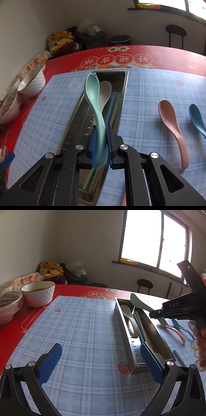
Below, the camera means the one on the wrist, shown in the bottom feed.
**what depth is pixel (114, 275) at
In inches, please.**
about 49.4 inches

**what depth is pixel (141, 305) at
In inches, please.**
about 9.9 inches

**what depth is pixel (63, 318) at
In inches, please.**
about 10.9 inches

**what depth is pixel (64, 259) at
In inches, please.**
about 43.4 inches

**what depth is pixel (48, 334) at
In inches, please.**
about 8.3 inches

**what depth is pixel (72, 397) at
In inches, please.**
about 4.0 inches

